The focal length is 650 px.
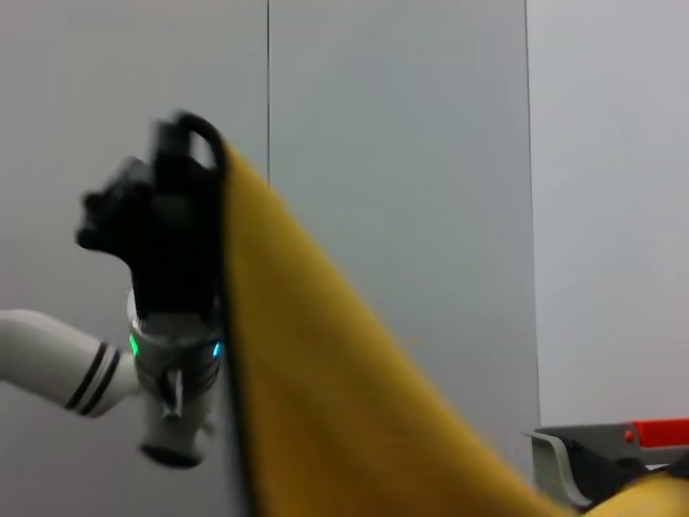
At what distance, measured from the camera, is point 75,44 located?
2.531 ft

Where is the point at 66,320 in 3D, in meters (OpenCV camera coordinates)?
(-0.320, 0.067, 0.736)

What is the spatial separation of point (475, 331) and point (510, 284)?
93 millimetres

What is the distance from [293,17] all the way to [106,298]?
44.0 cm

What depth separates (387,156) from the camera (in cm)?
91.0

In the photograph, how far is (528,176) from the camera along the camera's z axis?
3.273 ft

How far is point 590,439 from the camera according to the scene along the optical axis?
57.3 centimetres

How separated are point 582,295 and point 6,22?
0.782m

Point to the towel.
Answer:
[324, 377]

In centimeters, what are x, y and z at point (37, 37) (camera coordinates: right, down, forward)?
(-36.1, -25.7, 75.6)

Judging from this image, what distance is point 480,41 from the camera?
0.990 m

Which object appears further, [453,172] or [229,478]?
[453,172]

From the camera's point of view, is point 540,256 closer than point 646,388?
No

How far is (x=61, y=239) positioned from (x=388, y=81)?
0.478 m

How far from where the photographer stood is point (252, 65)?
33.49 inches

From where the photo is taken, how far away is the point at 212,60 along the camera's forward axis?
831 mm

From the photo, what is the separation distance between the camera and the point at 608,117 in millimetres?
854
